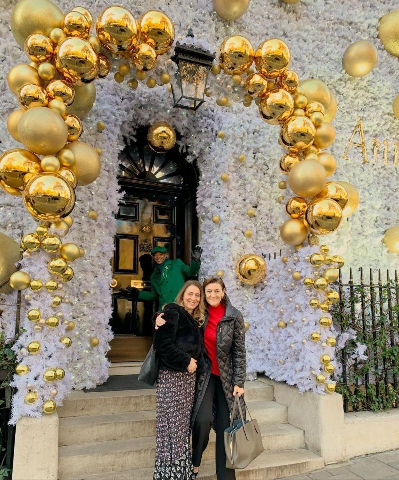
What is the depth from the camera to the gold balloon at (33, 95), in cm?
335.7
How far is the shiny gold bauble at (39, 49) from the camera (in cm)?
340.8
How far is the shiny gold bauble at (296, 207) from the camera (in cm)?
462.5
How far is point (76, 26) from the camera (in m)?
3.49
